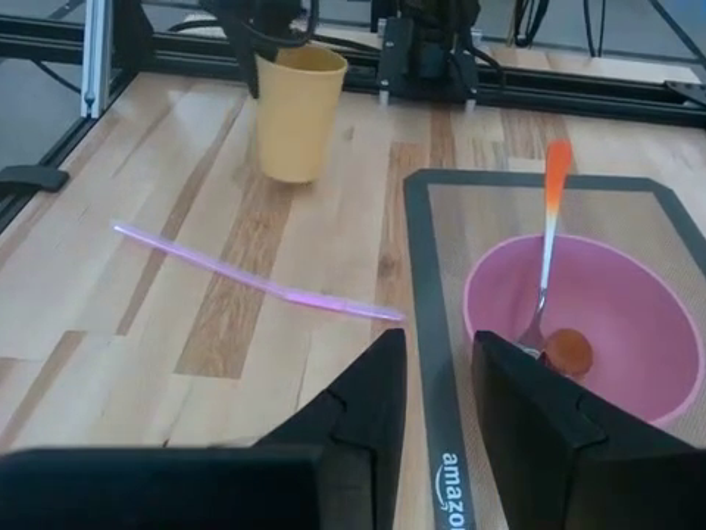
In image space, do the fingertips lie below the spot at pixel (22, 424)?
No.
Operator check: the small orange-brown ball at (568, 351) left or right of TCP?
Right, as far as I can tell.
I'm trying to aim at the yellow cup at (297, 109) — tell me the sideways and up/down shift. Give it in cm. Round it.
Shift it 9 cm to the left and 4 cm up.
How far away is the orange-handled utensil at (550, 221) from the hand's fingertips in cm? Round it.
About 26 cm straight-line.
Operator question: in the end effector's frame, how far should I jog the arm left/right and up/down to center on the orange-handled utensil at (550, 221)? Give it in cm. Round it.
In the gripper's own frame, pointing the fingers straight at the orange-handled utensil at (550, 221) calls for a shift of 10 cm to the right and 3 cm down.
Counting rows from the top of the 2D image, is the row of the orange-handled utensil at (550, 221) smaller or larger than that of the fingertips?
The row number is smaller for the orange-handled utensil at (550, 221).
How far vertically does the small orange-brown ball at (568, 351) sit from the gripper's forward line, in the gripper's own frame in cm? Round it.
Looks like 12 cm down.
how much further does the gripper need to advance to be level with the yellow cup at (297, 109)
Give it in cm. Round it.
Approximately 33 cm.
